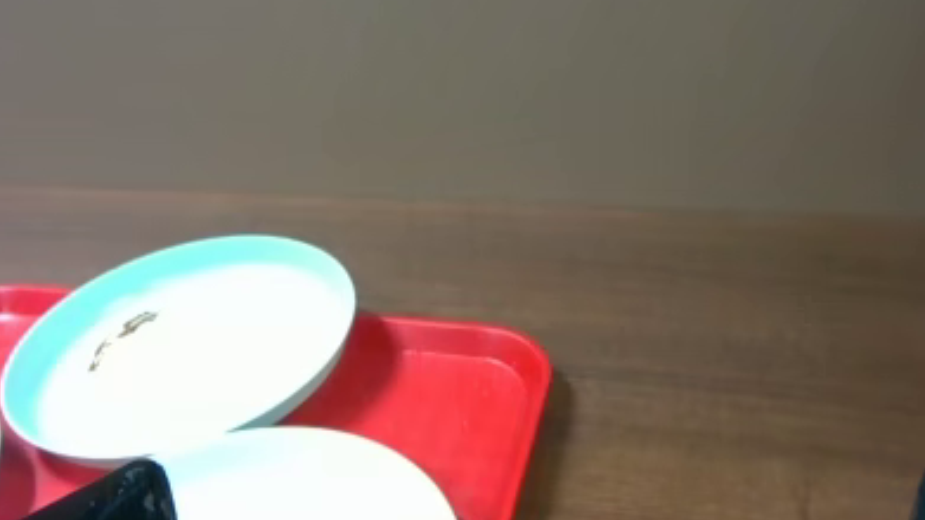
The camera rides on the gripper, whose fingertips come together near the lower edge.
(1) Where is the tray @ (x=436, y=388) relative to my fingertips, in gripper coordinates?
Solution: 59 millimetres left, then 183 millimetres down, then 266 millimetres forward
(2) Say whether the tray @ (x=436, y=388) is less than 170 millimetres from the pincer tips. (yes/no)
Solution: no
